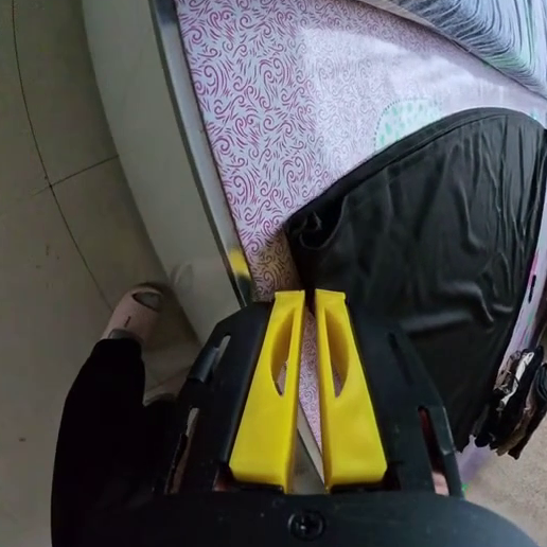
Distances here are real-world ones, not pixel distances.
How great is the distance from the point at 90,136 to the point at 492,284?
0.991 metres

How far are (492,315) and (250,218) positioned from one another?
24.97 inches

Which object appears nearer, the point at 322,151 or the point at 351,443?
the point at 351,443

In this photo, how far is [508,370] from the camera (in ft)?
2.971

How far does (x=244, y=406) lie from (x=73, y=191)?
82.8cm

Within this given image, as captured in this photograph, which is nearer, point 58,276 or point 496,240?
point 496,240

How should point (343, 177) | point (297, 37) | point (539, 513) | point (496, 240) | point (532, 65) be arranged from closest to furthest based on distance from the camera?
point (297, 37)
point (343, 177)
point (532, 65)
point (496, 240)
point (539, 513)

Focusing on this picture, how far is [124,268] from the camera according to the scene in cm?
80.6

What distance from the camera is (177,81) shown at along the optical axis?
128 millimetres

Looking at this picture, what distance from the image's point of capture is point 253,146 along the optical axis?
15.6 cm

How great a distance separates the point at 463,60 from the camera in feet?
0.822

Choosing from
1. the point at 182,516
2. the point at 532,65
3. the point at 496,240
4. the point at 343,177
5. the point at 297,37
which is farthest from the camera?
the point at 496,240

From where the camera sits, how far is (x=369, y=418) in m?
0.068

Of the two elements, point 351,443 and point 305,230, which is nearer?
point 351,443

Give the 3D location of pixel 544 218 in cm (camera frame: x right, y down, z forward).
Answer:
(91.2, -21.0, 74.4)

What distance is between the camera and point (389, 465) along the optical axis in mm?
57

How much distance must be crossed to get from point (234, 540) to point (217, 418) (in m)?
0.033

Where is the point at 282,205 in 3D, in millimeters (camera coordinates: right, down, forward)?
(5, -41, 176)

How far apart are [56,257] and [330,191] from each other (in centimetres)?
79.8

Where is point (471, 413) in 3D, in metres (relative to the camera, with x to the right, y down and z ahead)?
(0.610, 0.438, 0.733)

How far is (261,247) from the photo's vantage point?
176 mm

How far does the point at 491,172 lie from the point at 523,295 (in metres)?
0.625

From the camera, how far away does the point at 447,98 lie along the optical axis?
248 mm
